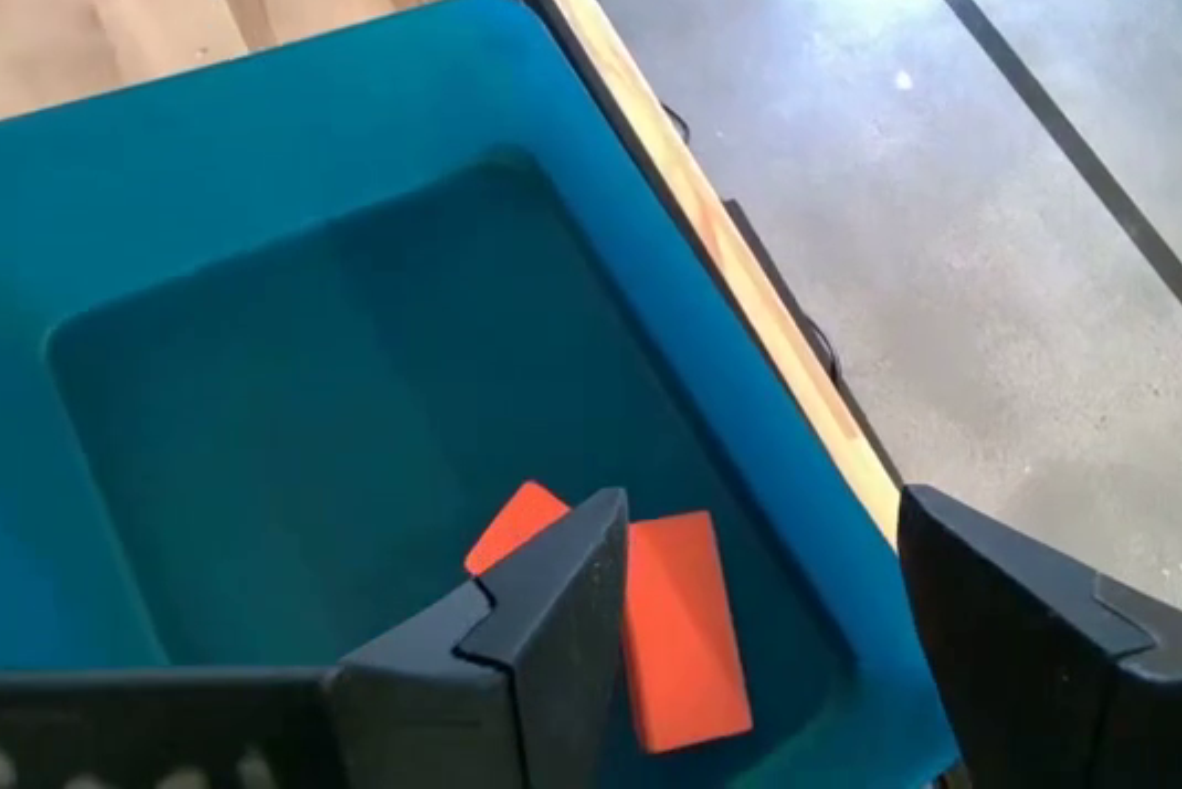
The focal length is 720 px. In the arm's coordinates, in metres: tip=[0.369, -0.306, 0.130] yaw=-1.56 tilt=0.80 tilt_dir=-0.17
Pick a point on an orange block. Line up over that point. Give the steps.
Orange block: pixel (681, 644)
Where the gripper would land: (671, 607)
Offset right in the picture ~ 0.003 m
Offset up in the picture ~ -0.010 m
Picture right, in the arm's axes = (cos(yaw), sin(yaw)) = (cos(-1.56), sin(-1.56)) = (0.011, -1.000)
Picture up, in the arm's axes = (-sin(yaw), cos(yaw)) = (1.000, 0.011)
Move = offset right * picture right + offset up * picture up = 0.003 * (0.011, -1.000) + (-0.010) * (1.000, 0.011) = (-0.010, -0.003) m
New position = tip + move = (0.369, -0.306) + (-0.010, -0.003) = (0.359, -0.309) m
Length of the move = sqrt((-0.010)**2 + (-0.003)**2) = 0.010 m
Lined up to begin with (within 0.02 m)? 0.010 < 0.02, so yes
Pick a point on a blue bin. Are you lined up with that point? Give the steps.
Blue bin: pixel (359, 310)
Where the gripper would land: (671, 607)
Offset right in the picture ~ -0.108 m
Offset up in the picture ~ 0.099 m
Picture right, in the arm's axes = (cos(yaw), sin(yaw)) = (cos(-1.56), sin(-1.56)) = (0.011, -1.000)
Picture up, in the arm's axes = (-sin(yaw), cos(yaw)) = (1.000, 0.011)
Move = offset right * picture right + offset up * picture up = -0.108 * (0.011, -1.000) + 0.099 * (1.000, 0.011) = (0.098, 0.109) m
New position = tip + move = (0.369, -0.306) + (0.098, 0.109) = (0.467, -0.197) m
Length of the move = sqrt(0.098**2 + 0.109**2) = 0.147 m
Lined up (within 0.02 m)? 0.147 >= 0.02, so no
